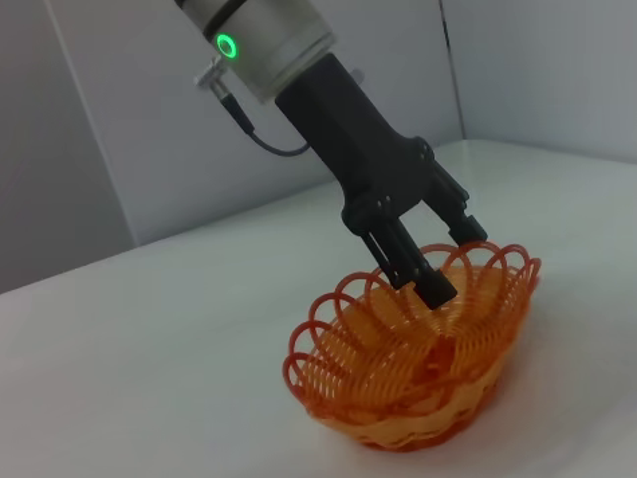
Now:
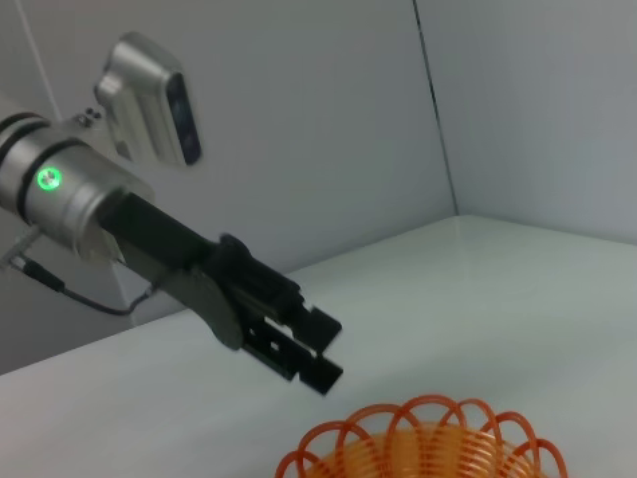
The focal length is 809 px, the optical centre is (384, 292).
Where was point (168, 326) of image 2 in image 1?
[171, 246]
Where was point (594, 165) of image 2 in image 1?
[608, 84]
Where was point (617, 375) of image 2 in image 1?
[628, 289]
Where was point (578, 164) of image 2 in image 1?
[592, 83]
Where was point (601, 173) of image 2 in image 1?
[615, 93]
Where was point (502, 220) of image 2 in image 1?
[510, 145]
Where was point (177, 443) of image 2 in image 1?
[183, 354]
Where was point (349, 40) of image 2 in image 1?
out of view
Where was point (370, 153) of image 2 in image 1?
[377, 73]
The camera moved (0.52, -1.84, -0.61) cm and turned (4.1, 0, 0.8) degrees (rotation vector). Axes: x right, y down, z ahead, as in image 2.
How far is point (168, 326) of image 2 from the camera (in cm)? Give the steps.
Same point in image 1: (171, 246)
Lens distortion: small
With the camera's turn undone = (171, 246) rotated by (-4.1, 0, -0.8) degrees = (171, 307)
Disparity in y = 307 - 326 = -19 px
Pixels from centre = 307 - 292 = 15 px
Depth = (focal length · move down - pixels from centre · move ahead) / disparity = (809 · (-1.84) - 15 · (-0.61)) / (-19) = (-1488.56 - (-9.15)) / (-19) = -1479.41 / (-19) = 77.9 cm
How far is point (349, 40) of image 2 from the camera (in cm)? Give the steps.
Same point in image 1: out of view, so can't triangulate
Estimated depth ≈ 86.1 cm
